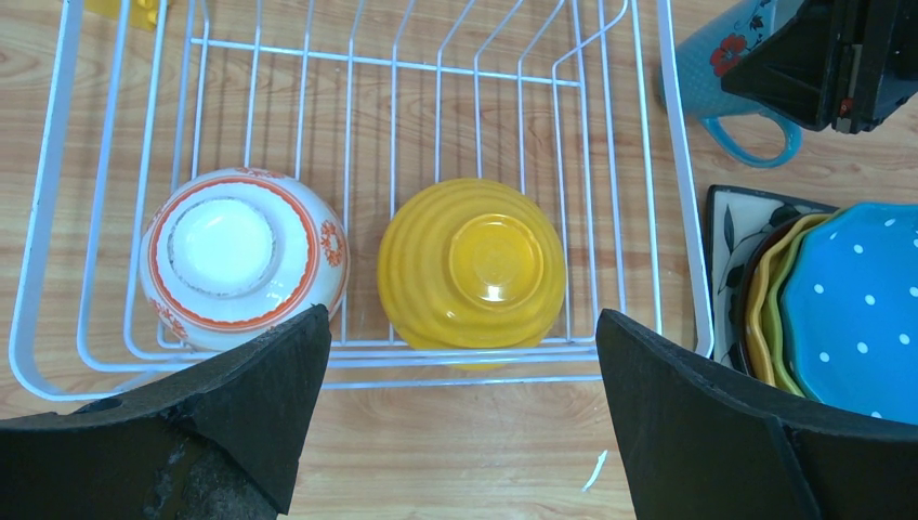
Trimming one side off the image so that the yellow plate at (760, 356) stays in, which side goes, the left or right? Return JSON.
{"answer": "left"}
To move the blue-dotted plate at (849, 298) away from the middle of the image, do I slide it right or left? Return JSON.
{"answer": "right"}
